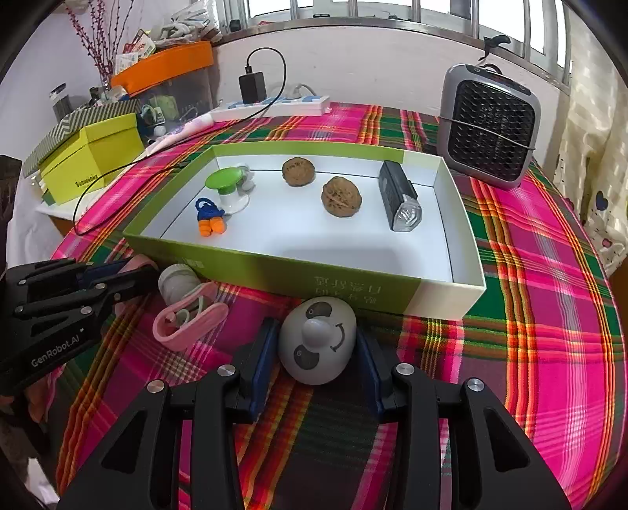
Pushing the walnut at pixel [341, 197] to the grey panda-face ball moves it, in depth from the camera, closer
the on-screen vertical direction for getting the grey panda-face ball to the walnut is up
